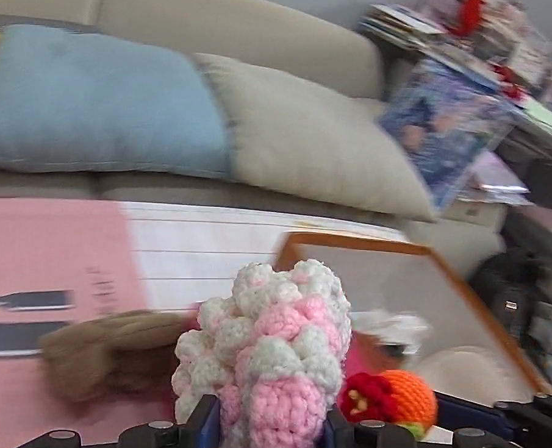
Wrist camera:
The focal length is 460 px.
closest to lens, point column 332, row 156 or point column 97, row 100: point column 97, row 100
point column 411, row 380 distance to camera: 21.0 cm
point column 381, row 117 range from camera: 118.9 cm
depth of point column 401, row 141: 109.4 cm
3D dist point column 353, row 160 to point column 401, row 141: 35.5 cm
